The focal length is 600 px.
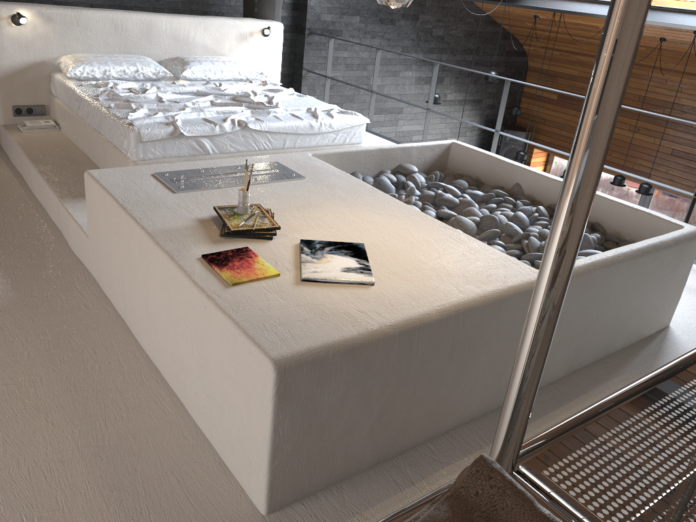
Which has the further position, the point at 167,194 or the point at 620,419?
the point at 167,194

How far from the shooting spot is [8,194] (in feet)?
13.4

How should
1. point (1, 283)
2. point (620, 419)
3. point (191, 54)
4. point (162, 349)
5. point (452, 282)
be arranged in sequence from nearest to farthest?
point (620, 419), point (452, 282), point (162, 349), point (1, 283), point (191, 54)

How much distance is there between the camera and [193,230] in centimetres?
242

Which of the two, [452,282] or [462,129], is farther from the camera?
[462,129]

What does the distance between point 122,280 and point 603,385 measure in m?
2.24

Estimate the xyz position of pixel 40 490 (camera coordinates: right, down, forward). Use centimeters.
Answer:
(-97, 73, 190)

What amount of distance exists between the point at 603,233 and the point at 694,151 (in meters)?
6.27

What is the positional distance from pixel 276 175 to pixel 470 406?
1.55 metres

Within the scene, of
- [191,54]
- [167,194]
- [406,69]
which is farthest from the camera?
[406,69]

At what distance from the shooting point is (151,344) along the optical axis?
2533mm

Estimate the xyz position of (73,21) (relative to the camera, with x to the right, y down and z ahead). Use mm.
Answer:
(-2224, -1928, 4876)

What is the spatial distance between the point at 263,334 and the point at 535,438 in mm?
1311

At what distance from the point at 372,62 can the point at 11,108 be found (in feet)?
16.3

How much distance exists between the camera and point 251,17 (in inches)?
259

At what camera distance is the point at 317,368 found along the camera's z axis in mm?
1763

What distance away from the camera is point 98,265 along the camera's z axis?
3.05m

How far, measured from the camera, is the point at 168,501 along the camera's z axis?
1.92m

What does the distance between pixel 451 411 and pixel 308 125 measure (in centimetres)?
257

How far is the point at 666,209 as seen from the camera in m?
9.47

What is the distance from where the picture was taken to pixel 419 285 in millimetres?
2196

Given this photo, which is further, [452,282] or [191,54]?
[191,54]

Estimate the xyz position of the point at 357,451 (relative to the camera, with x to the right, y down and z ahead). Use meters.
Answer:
(0.03, 0.65, 2.04)
